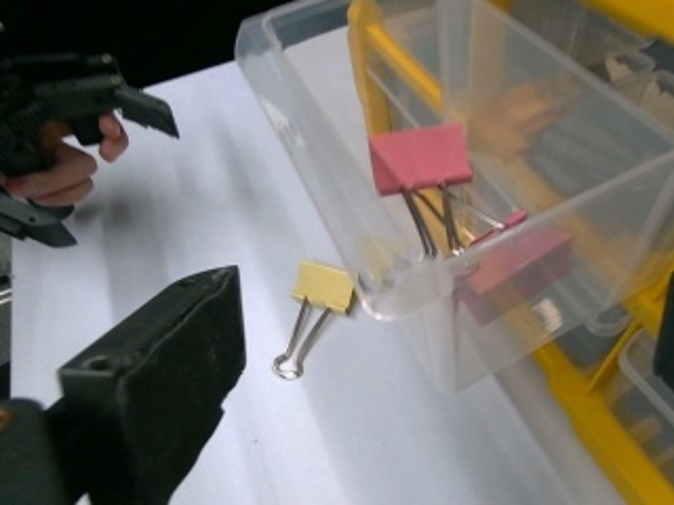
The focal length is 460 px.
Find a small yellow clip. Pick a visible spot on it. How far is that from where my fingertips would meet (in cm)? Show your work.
Where the fingertips would meet: pixel (439, 279), depth ≈ 11.2 cm
Small yellow clip: pixel (325, 287), depth ≈ 30.5 cm
Forward = object depth - fingertip depth = 30.5 - 11.2 = 19.3 cm
Right of the fingertips ≈ -6.1 cm
Down from the fingertips ≈ 1.6 cm
Distance = sqrt(forward^2 + right^2 + down^2) = sqrt(19.3^2 + (-6.1)^2 + 1.6^2) = 20.3 cm
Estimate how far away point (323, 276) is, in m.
0.31
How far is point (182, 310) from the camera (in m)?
0.07
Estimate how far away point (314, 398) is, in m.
0.28
